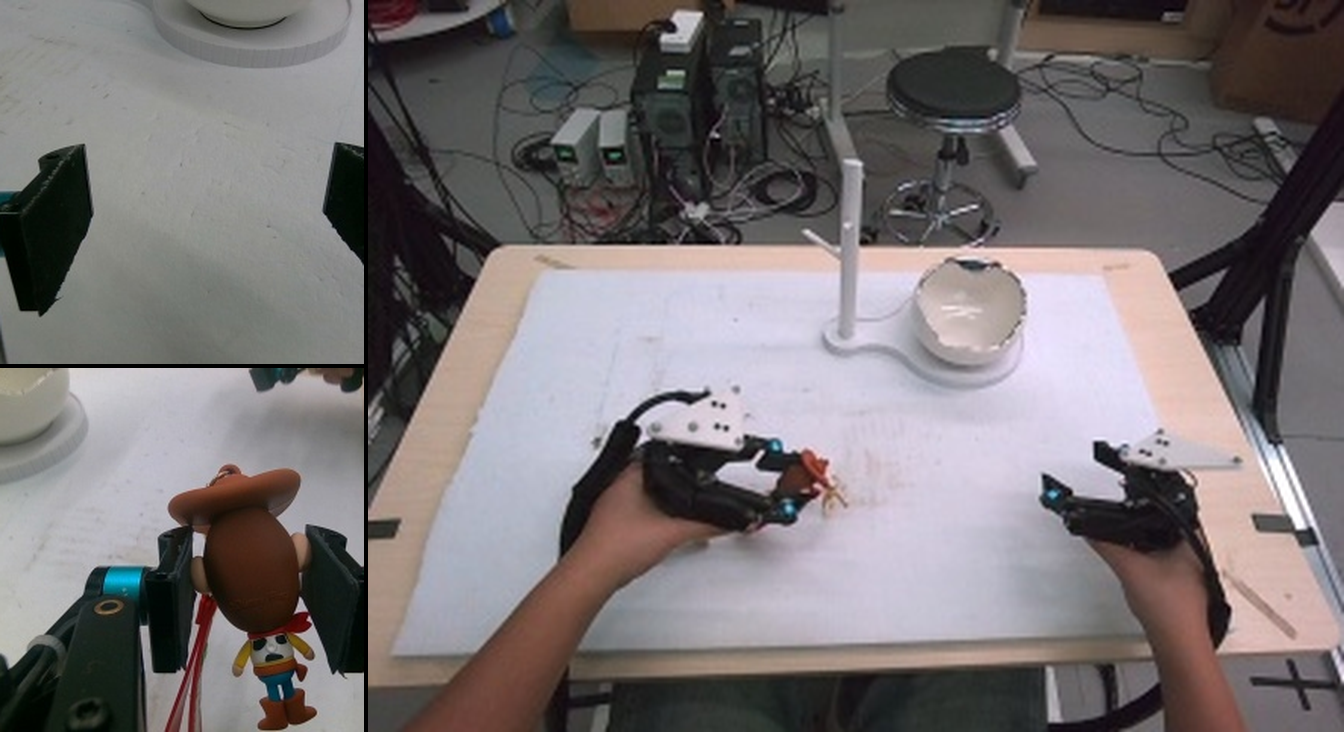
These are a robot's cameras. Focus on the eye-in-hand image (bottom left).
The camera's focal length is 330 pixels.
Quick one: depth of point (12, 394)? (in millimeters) Depth: 271 mm.
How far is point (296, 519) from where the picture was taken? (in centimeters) Somewhere near 27.4 cm.
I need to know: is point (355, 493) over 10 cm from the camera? yes
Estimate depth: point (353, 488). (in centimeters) 29.5 cm, roughly.
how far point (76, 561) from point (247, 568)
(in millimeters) About 191 mm, straight-line.
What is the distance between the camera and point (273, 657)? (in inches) It's about 3.5 in away.
